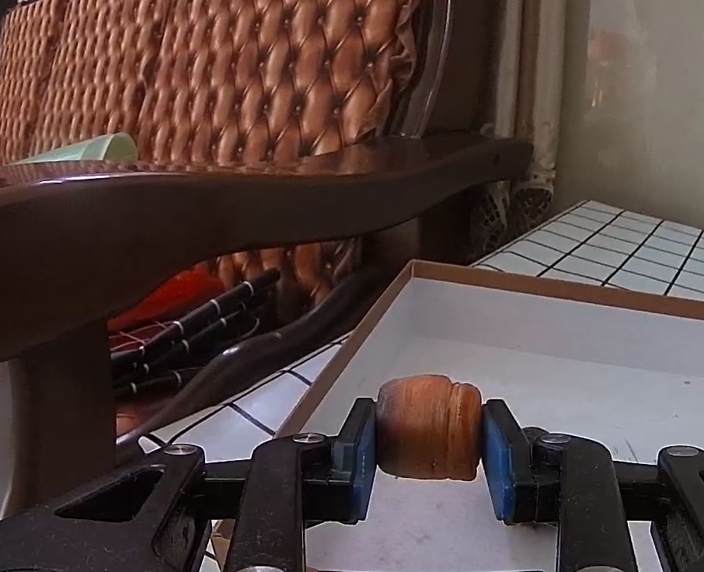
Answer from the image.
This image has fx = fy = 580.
**Give me the depth of the spot at pixel (206, 130). No need to be exact.**
approx. 29in

**Give me the depth of the spot at pixel (301, 79). No need to be exact.**
approx. 24in

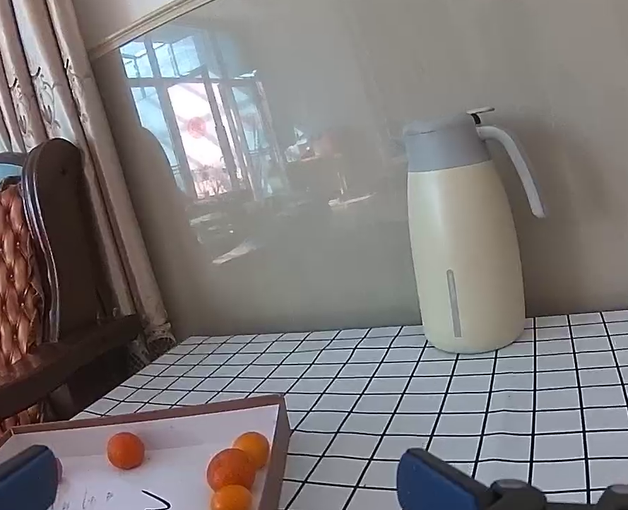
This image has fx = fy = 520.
**Give me the depth of the spot at pixel (164, 508). No need to be exact.**
approx. 16in

**Give me the depth of the spot at pixel (142, 329). No need to be exact.**
approx. 36in

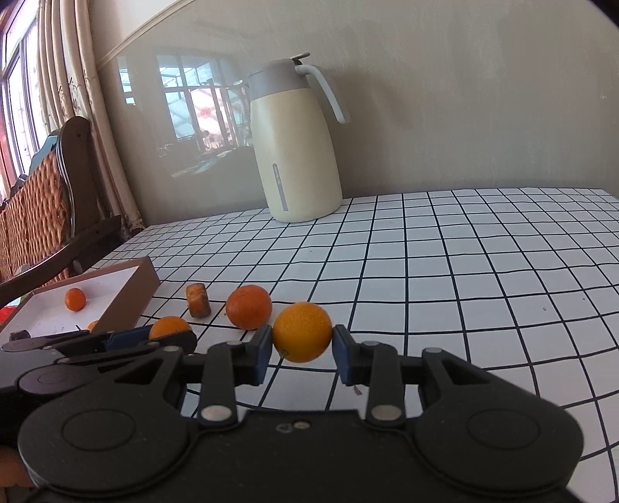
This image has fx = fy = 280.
**Give me the depth of the spot at pixel (124, 137). No need to be exact.**
approx. 26in

**Give me the depth of the spot at pixel (122, 339). No need to be exact.**
approx. 7in

